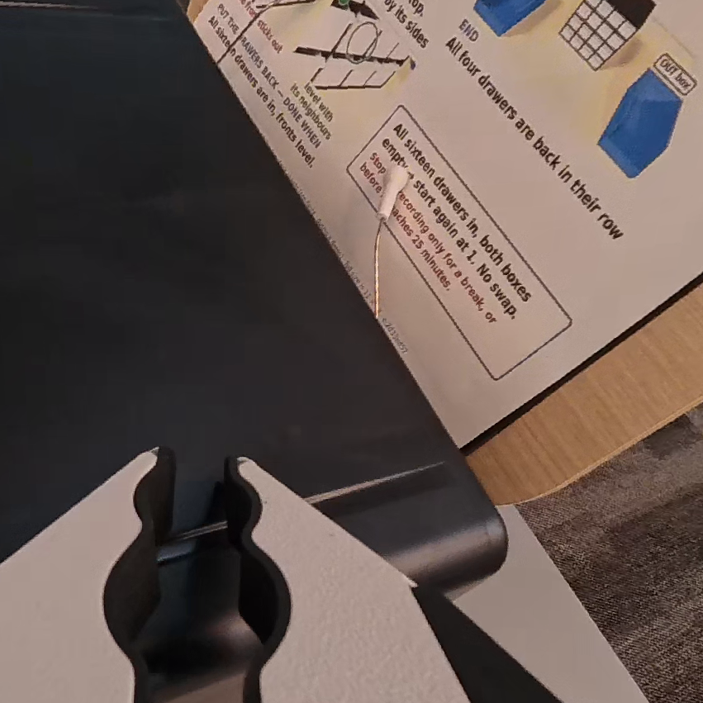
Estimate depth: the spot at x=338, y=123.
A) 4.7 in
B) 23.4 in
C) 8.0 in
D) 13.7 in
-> D) 13.7 in
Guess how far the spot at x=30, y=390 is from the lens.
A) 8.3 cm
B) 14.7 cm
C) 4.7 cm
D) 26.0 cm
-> B) 14.7 cm
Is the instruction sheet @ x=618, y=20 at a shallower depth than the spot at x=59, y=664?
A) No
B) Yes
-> A) No
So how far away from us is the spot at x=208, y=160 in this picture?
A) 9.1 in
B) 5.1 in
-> A) 9.1 in
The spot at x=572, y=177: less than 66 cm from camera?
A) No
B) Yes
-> B) Yes
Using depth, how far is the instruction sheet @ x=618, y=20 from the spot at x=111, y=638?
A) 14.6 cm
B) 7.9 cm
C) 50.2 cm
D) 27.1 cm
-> D) 27.1 cm
